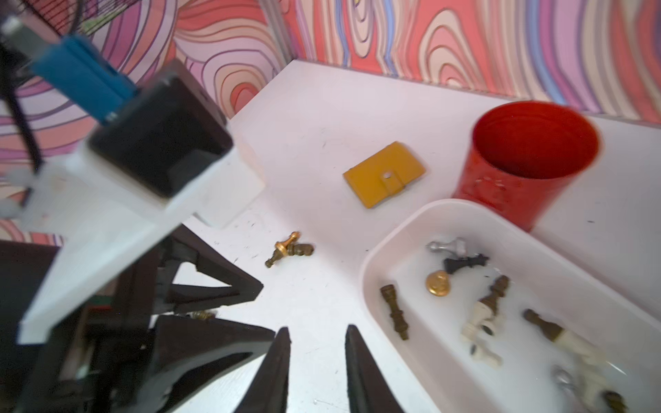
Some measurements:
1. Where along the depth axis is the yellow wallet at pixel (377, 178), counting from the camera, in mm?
369
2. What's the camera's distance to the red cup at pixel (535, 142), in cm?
25.4
